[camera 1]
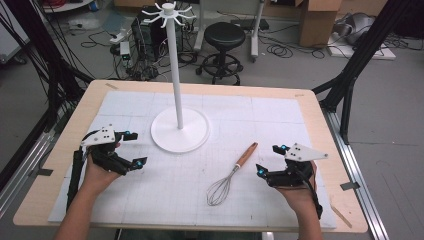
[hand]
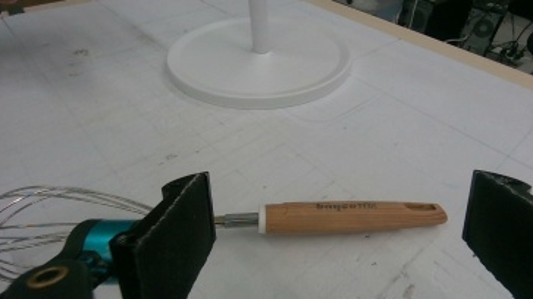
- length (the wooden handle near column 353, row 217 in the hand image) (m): 0.117
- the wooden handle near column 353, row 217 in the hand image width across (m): 0.019
